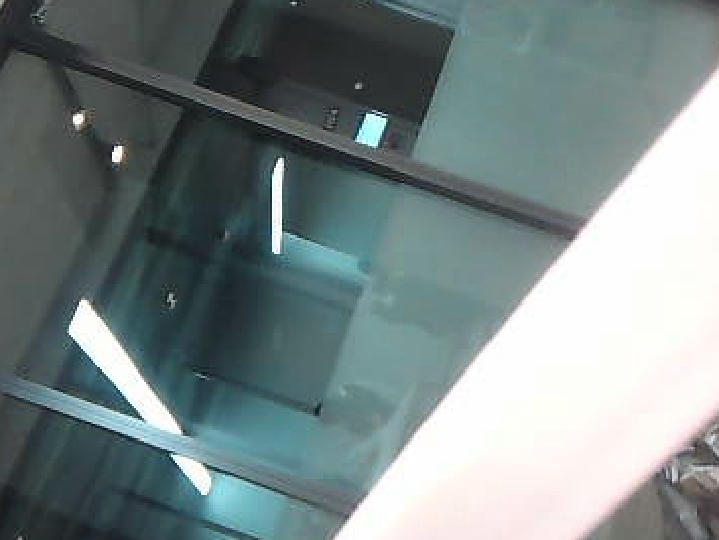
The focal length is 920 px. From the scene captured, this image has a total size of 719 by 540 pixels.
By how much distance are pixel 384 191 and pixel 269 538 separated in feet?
4.04

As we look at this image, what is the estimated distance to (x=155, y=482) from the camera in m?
3.12

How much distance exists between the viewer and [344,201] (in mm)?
3242

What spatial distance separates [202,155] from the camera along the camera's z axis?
3.46 m

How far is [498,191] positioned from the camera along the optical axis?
10.273 ft

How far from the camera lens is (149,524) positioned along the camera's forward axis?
307.7 cm

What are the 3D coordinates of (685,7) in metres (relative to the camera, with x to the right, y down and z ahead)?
(1.179, -0.952, 3.363)

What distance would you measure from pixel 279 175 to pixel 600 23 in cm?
128.1

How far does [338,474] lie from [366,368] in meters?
0.35

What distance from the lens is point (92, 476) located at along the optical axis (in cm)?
316.5

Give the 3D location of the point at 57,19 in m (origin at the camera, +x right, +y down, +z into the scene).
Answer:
(-1.085, -0.902, 3.318)

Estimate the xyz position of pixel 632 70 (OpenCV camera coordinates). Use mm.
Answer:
(967, -709, 3285)

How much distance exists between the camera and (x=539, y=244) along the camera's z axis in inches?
121.63

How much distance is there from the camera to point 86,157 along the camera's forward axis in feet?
11.67

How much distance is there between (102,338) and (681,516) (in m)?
3.21

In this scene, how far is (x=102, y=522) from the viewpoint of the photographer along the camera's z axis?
3121 mm

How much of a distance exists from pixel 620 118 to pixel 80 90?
1988 mm

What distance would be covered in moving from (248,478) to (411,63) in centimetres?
160.2
